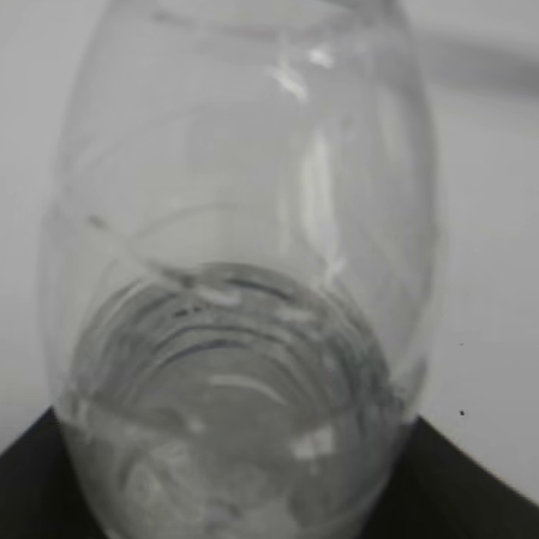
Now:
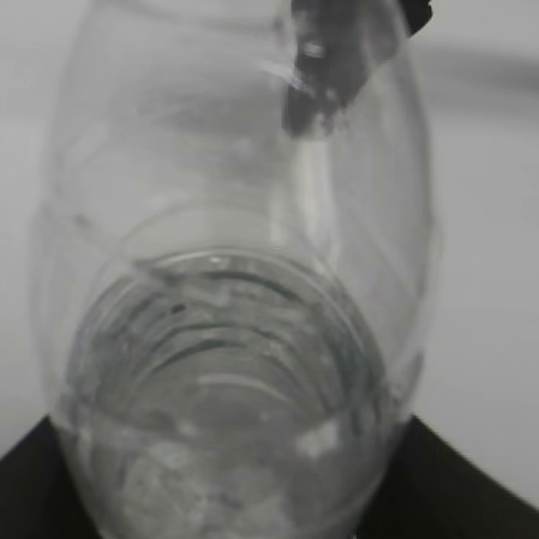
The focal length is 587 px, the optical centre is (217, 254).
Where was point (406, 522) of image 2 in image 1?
on the gripper
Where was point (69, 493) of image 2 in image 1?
on the gripper
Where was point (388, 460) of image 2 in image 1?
on the gripper
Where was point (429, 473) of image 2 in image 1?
on the gripper
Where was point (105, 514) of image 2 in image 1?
on the gripper
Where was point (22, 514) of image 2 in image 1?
on the gripper
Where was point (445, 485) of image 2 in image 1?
on the gripper
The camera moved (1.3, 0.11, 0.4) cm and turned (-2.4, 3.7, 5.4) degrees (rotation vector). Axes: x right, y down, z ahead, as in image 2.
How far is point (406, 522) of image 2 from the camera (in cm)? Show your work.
Match in image 1: it moves with the camera, so can't triangulate
Depth by eye: about 7.2 cm
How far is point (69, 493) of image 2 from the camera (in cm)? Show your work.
Match in image 1: it moves with the camera, so can't triangulate
Depth by eye: about 7.9 cm
